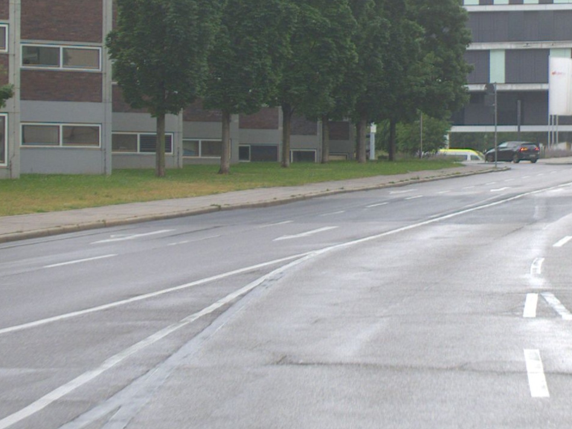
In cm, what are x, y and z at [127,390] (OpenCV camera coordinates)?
(-98, 109, 1293)

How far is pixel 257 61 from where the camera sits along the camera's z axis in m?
79.1

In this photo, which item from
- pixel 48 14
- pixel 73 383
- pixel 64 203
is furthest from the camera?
pixel 48 14

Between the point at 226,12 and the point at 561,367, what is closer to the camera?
the point at 561,367

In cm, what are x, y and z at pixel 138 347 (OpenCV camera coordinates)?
(-113, 101, 1585)

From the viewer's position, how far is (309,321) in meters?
18.0

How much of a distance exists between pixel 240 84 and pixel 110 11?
6148mm

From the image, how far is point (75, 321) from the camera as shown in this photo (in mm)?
18442

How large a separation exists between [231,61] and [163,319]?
201 ft

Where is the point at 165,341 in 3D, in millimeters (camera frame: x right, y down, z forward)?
(-969, 1015, 16694)

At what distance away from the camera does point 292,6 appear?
3121 inches

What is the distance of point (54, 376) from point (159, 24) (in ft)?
185

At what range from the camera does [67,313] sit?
19475 millimetres

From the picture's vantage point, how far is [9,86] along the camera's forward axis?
5548 cm

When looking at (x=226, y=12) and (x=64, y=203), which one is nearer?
(x=64, y=203)

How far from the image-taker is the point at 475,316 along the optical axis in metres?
17.9

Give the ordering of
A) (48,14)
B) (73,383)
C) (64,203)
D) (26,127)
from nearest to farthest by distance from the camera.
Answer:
1. (73,383)
2. (64,203)
3. (26,127)
4. (48,14)

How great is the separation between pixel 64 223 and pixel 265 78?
41153 mm

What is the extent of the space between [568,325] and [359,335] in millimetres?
1883

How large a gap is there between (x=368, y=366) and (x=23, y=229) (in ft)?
75.6

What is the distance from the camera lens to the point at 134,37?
71.8 metres

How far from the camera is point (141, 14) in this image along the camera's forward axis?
237ft
